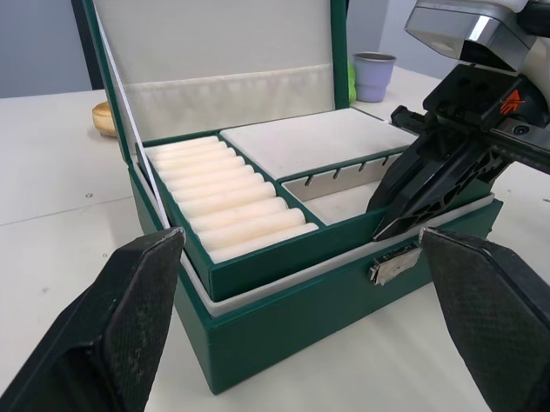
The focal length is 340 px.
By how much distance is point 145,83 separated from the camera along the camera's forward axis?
0.266m

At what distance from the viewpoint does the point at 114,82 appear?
0.804 ft

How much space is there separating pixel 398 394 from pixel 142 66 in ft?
0.922

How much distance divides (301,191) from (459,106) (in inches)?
4.19

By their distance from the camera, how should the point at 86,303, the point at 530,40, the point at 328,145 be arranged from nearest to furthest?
the point at 86,303 → the point at 530,40 → the point at 328,145

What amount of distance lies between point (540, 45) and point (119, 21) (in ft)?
0.848

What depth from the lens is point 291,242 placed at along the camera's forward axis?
15.8 centimetres

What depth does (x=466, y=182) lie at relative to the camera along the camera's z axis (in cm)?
18.7

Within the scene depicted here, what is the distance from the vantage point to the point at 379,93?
2.091 feet

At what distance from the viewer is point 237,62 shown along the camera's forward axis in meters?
0.301

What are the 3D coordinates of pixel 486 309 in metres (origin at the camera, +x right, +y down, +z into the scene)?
(0.045, 0.022, 0.072)

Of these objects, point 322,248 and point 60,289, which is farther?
point 60,289

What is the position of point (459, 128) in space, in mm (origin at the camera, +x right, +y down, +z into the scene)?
(95, -40, 175)

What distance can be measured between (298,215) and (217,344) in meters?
0.080

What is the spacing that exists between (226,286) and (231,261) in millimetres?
13

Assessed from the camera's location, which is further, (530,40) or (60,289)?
(60,289)

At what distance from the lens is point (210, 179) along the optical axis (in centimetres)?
22.6

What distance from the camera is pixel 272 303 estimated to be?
6.26 inches

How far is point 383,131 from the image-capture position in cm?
29.4

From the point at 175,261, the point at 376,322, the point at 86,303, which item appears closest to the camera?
the point at 86,303

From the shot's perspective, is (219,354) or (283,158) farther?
(283,158)

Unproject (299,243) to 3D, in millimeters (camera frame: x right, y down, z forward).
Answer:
(12, 18, 161)

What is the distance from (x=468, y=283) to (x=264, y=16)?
0.299 meters
